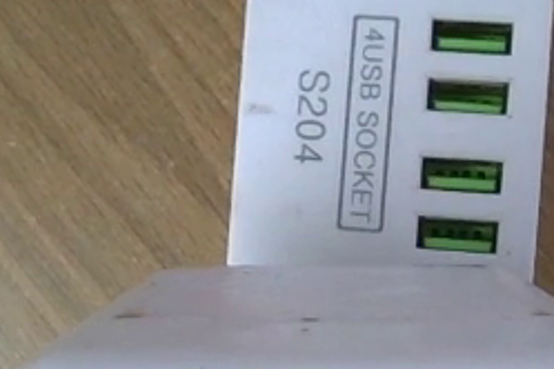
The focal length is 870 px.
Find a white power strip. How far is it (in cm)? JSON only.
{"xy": [394, 98], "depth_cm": 13.6}
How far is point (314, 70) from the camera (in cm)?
13.8
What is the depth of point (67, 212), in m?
0.174
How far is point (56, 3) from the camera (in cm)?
17.4
